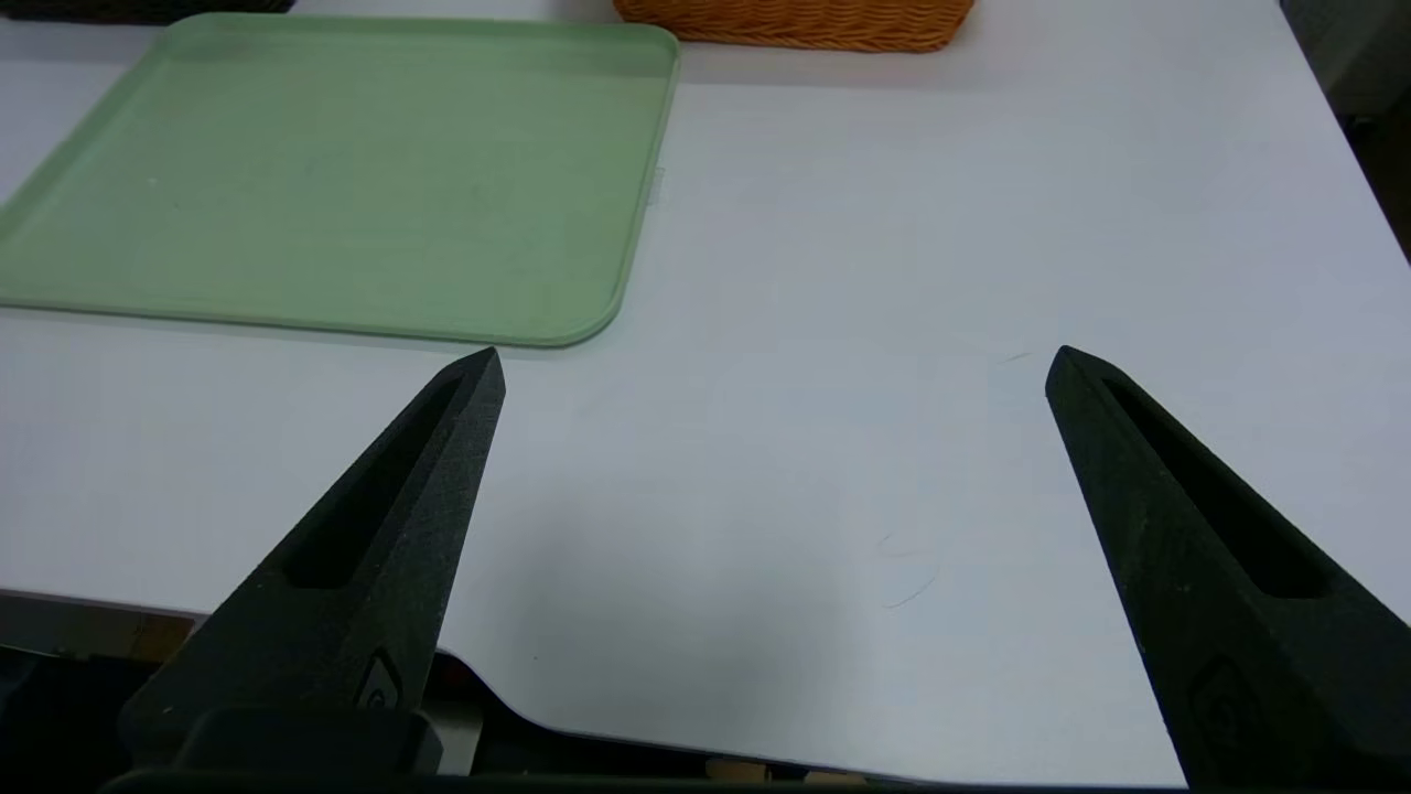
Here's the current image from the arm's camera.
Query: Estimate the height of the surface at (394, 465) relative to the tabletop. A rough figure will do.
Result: 210mm.
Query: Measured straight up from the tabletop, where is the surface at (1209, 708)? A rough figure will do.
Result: 205mm.
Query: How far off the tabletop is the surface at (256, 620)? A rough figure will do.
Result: 223mm.
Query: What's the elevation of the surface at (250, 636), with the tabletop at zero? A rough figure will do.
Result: 224mm.
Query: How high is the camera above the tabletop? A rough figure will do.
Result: 290mm.
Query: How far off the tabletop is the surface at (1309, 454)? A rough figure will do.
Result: 0mm.
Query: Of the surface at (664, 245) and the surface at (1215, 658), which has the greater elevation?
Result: The surface at (1215, 658).
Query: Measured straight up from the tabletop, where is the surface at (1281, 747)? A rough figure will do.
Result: 214mm.
